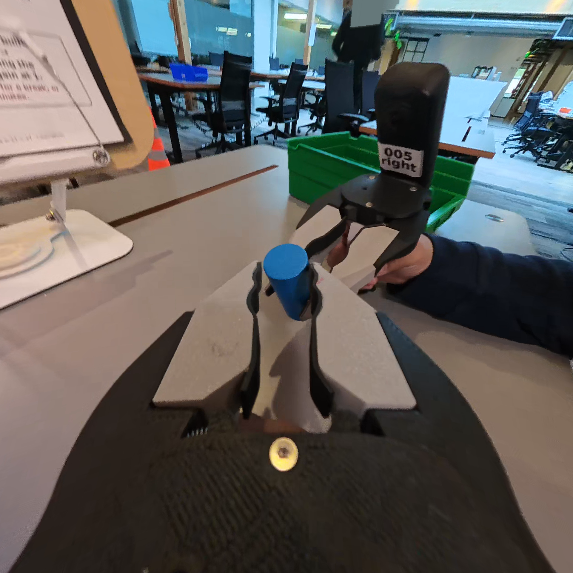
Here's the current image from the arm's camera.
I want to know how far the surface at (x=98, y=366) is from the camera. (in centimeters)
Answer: Around 20.6 cm.
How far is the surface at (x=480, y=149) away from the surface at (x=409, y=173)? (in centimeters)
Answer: Approximately 158.8 cm.
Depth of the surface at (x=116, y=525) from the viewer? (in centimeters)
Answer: Depth: 4.1 cm.
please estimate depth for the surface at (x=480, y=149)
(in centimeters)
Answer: Estimated at 130.7 cm.
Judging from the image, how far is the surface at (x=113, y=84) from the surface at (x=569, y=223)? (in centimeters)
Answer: I get 398.3 cm.
